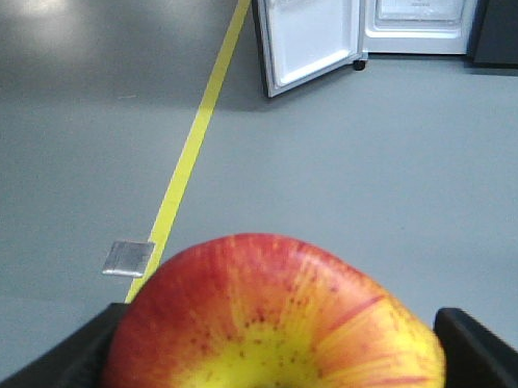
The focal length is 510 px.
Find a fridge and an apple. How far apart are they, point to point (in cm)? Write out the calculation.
Fridge: at (317, 27), depth: about 164.3 cm
Apple: at (264, 363), depth: about 9.9 cm
Gap across the image: about 63.4 cm
Depth gap = 164.3 - 9.9 = 154.4 cm
Straight-line distance = sqrt(gap across the image^2 + depth gap^2) = sqrt(63.4^2 + 154.4^2) = 166.9 cm
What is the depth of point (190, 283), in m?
0.103
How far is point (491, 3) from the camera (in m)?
1.608
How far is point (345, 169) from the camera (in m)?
1.572
